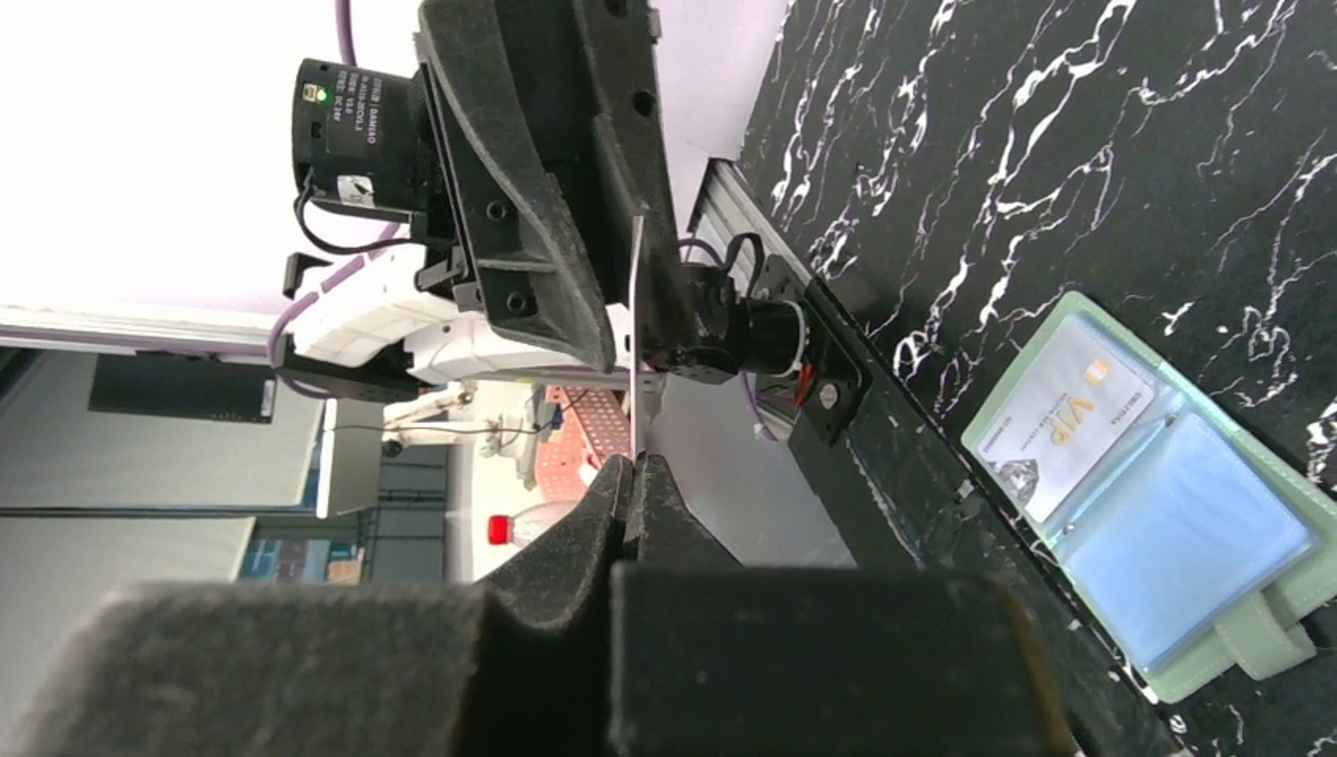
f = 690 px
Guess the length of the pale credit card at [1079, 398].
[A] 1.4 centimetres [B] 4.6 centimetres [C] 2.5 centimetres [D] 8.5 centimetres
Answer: D
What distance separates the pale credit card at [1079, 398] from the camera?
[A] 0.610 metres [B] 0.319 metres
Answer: B
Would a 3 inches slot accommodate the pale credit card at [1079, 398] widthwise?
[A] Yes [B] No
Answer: A
